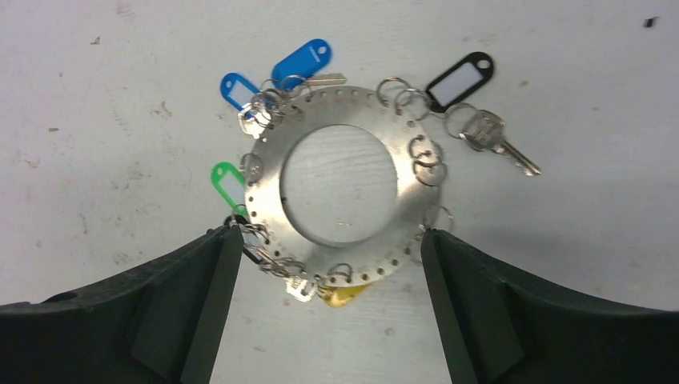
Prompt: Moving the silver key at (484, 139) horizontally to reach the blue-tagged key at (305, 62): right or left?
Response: Left.

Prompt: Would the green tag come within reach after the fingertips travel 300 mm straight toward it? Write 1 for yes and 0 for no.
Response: 1

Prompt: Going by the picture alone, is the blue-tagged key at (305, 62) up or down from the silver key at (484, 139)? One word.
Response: Up.

